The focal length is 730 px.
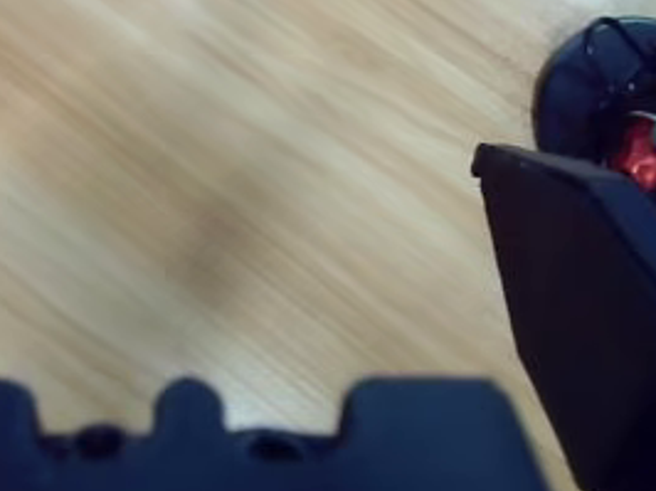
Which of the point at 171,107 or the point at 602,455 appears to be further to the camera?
the point at 171,107

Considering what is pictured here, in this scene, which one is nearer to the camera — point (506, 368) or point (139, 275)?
point (139, 275)

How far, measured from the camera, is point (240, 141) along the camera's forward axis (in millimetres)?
334

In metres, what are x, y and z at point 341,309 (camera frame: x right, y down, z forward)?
(0.005, 0.028, 0.333)

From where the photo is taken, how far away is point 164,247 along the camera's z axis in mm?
316

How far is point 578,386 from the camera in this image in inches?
4.10

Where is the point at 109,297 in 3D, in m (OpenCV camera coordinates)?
(-0.093, 0.023, 0.306)

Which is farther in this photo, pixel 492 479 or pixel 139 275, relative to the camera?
pixel 139 275

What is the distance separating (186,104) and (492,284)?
0.161 metres

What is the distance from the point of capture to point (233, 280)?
322 millimetres

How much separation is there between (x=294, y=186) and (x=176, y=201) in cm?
5.5

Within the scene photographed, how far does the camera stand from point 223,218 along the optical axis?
0.326m

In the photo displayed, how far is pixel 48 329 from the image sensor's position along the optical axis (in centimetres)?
29.7

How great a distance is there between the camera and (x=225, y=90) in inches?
13.25

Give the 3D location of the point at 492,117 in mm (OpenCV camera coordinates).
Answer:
(77, -62, 369)

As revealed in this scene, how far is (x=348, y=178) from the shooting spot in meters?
0.345

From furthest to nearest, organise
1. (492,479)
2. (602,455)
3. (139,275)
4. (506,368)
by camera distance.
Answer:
1. (506,368)
2. (139,275)
3. (602,455)
4. (492,479)

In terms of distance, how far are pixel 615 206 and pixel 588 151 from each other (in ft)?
0.929

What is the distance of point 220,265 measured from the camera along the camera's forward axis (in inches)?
12.67

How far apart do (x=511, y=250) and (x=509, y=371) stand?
0.238 m

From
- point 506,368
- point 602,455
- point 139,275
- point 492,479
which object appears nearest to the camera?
point 492,479

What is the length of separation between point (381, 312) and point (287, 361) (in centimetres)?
4.8
